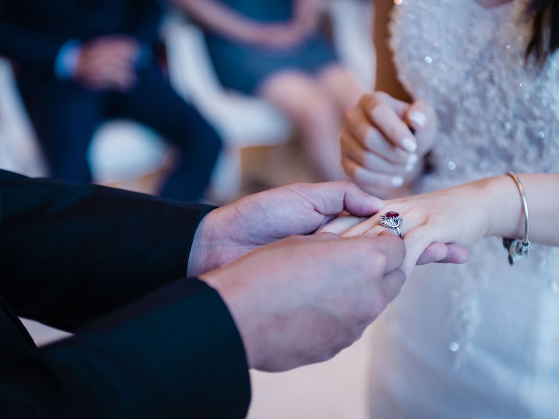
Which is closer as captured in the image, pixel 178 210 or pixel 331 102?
pixel 178 210

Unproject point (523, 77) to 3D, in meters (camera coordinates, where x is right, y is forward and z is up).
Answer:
(0.40, 0.84, 0.22)

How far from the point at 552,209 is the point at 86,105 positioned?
2.04 metres

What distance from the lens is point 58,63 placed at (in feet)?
7.37

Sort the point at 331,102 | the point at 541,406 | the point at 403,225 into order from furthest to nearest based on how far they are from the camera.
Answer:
the point at 331,102 → the point at 541,406 → the point at 403,225

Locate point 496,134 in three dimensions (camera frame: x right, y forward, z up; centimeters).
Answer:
(39, 90, 13)

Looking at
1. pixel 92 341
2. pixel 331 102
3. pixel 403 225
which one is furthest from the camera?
pixel 331 102

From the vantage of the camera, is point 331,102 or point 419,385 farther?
point 331,102

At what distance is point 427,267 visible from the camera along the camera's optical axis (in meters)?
1.05

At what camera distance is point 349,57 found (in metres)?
3.31

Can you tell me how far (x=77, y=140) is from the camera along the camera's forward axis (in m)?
2.26

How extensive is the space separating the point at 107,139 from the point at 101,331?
2.06 metres

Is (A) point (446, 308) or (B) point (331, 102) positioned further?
(B) point (331, 102)

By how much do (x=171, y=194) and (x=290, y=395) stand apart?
1244mm

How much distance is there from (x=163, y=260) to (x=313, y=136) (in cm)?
208

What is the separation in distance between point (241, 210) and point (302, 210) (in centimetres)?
10

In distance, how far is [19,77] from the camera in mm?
2301

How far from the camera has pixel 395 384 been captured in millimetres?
1108

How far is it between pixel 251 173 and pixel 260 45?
815 millimetres

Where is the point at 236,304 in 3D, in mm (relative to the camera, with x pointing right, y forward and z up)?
(-45, 535, -100)

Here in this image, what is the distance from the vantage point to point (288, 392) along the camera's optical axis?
169 centimetres

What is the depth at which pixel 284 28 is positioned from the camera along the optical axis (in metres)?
2.97

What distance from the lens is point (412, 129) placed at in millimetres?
892
